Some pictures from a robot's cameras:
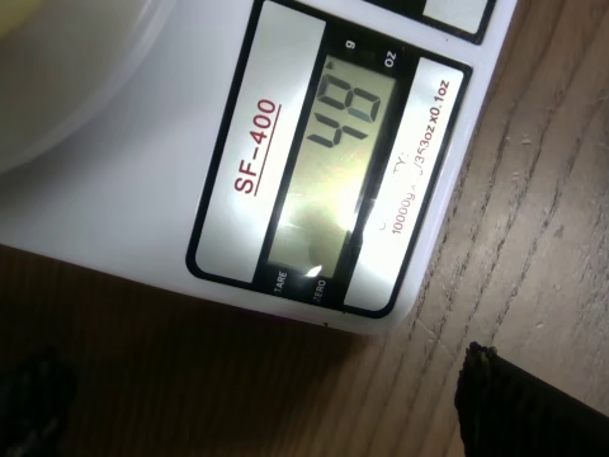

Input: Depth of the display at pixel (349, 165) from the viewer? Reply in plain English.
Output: The display at pixel (349, 165) sits 10.4 centimeters from the camera.
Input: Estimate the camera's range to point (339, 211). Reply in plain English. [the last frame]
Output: The camera sees point (339, 211) at a depth of 10.5 centimeters.
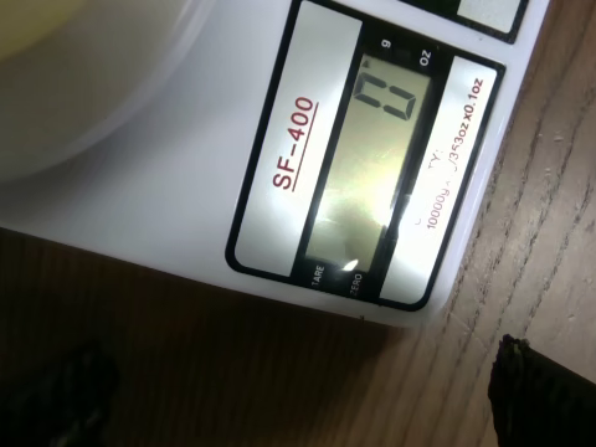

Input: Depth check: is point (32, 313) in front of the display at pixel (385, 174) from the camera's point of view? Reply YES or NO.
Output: NO
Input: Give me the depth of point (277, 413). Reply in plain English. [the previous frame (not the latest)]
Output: The distance between the camera and point (277, 413) comes out to 13.0 centimeters.
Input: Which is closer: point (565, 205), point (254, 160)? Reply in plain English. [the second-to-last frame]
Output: From the camera's viewpoint, the closer of point (565, 205) and point (254, 160) is point (254, 160).
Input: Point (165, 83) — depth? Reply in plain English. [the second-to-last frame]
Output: Relative to the camera, point (165, 83) sits at a depth of 9.1 centimeters.
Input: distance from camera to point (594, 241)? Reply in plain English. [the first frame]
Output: Seen from the camera, point (594, 241) lies at a depth of 13.3 centimeters.
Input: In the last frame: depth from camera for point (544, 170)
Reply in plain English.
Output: By my estimate, point (544, 170) is 12.0 centimeters from the camera.
